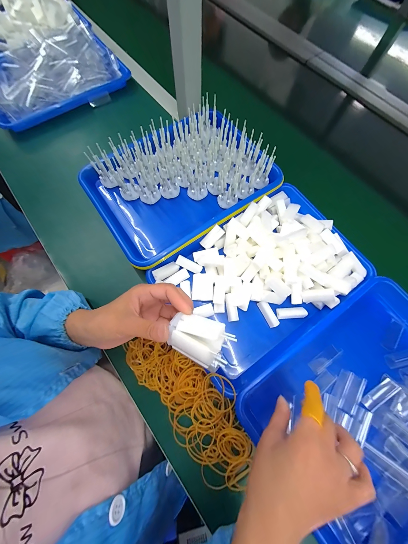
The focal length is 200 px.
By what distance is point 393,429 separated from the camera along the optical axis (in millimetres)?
275

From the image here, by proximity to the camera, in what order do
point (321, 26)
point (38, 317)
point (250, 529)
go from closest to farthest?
point (250, 529) < point (38, 317) < point (321, 26)

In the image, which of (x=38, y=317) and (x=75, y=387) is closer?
(x=75, y=387)

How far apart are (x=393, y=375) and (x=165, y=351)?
1.153 feet

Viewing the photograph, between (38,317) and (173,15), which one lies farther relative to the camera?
(173,15)

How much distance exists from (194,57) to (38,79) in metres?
0.383

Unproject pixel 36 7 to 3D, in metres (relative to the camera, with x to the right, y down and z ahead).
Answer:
(-0.442, -0.697, 0.524)

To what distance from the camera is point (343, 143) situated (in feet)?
3.840

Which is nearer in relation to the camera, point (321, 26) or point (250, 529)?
point (250, 529)

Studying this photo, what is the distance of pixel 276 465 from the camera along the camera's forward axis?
0.649 ft

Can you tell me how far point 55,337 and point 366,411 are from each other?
448 mm

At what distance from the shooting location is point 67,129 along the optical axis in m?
0.489

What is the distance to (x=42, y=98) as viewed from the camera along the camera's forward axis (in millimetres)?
469

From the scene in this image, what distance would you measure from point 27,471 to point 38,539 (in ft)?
0.151

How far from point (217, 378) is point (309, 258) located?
0.788 ft

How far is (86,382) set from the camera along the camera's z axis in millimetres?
248

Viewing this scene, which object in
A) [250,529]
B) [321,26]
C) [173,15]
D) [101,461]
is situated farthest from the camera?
[321,26]

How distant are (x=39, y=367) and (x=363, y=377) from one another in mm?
426

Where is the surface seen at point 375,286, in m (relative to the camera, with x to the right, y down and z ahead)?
(0.285, 0.023, 0.332)

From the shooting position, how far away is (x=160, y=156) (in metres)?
0.383

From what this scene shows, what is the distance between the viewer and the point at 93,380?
0.851ft

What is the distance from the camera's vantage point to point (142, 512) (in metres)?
0.237

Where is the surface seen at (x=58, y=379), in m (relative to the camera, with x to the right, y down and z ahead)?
(-0.156, 0.114, 0.212)
